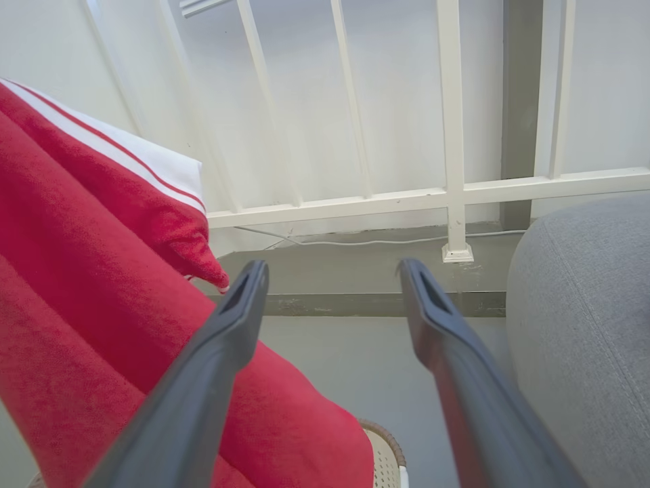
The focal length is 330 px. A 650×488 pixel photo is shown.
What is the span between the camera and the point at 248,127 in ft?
3.362

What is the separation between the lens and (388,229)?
1.050m

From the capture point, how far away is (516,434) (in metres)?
0.056

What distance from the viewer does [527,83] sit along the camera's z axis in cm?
76.2

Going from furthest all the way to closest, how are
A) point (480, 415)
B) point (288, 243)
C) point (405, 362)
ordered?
1. point (288, 243)
2. point (405, 362)
3. point (480, 415)

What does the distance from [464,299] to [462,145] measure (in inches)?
13.08

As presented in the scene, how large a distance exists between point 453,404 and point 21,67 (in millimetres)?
1067

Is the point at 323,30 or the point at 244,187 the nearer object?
the point at 323,30

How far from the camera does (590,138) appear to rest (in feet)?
2.622

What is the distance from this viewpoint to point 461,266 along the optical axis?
80.3cm

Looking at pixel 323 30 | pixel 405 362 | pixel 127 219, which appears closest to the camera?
pixel 127 219

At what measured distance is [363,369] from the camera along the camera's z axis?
0.695 m

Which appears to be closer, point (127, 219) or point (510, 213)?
point (127, 219)

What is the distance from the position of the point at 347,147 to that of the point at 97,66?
0.699 m

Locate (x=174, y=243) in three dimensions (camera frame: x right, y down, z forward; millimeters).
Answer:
(-82, 0, 180)

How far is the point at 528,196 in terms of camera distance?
714mm

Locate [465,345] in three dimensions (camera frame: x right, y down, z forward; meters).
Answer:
(0.032, 0.023, 0.075)

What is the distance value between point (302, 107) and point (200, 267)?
2.919 feet

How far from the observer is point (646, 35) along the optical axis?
666 mm

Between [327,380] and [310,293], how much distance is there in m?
0.226

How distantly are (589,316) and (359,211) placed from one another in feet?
1.870

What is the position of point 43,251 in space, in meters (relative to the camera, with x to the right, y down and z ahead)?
(-0.112, 0.003, 0.128)

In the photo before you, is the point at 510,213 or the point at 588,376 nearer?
the point at 588,376
